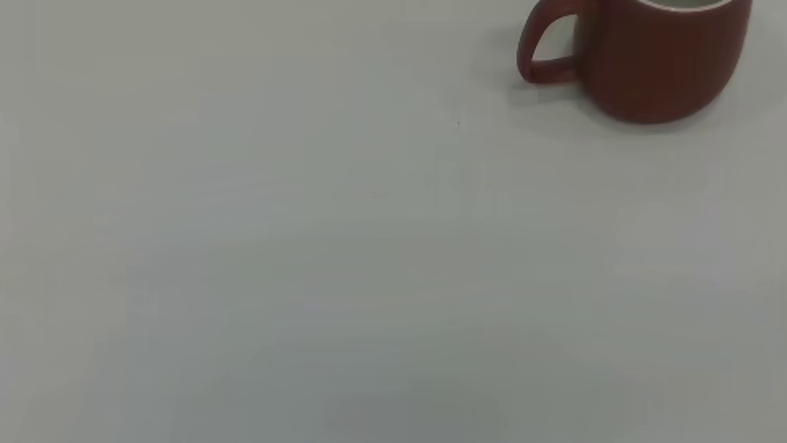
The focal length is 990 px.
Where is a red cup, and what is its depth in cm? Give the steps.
Pixel: (662, 17)
Edge pixels: (520, 38), (743, 38)
Span in the image = 743 - 520 = 223 px
Actual span ~ 11.5 cm
Depth = focal length * actual span / span in the image = 990 * 11.5 / 223 = 51.1 cm
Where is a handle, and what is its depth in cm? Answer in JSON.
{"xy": [558, 5], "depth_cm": 52.2}
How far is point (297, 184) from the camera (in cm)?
56.0
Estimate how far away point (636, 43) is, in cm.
51.3
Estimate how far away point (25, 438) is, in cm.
49.9
